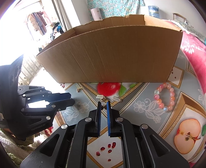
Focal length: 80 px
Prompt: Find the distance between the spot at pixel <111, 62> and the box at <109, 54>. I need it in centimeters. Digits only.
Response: 1.6

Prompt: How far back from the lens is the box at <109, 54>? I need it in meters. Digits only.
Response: 0.109

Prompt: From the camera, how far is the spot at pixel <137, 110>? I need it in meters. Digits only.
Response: 0.121

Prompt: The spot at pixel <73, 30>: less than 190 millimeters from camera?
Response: no

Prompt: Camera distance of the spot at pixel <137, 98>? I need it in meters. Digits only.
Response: 0.134

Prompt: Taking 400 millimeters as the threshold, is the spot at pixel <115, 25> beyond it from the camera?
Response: no

